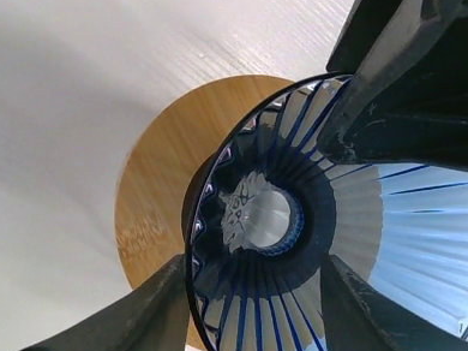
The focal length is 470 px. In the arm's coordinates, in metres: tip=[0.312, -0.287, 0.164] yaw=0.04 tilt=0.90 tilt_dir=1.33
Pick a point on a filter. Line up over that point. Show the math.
Filter: at (271, 207)
Where the gripper would land: (178, 230)
Offset right in the picture ≈ 0.021 m
Offset up in the picture ≈ 0.017 m
Picture right, in the arm's axes = (cos(yaw), sin(yaw)) = (cos(0.04), sin(0.04)) = (0.999, 0.040)
Picture up, in the arm's axes = (-sin(yaw), cos(yaw)) = (-0.040, 0.999)
Move = offset right × picture right + offset up × picture up = 0.021 × (0.999, 0.040) + 0.017 × (-0.040, 0.999) = (0.020, 0.018) m
New position = tip + move = (0.312, -0.287) + (0.020, 0.018) = (0.332, -0.269) m
Distance to move = √(0.020² + 0.018²) = 0.027 m
Lined up already (within 0.02 m)? 0.027 ≥ 0.02, so no
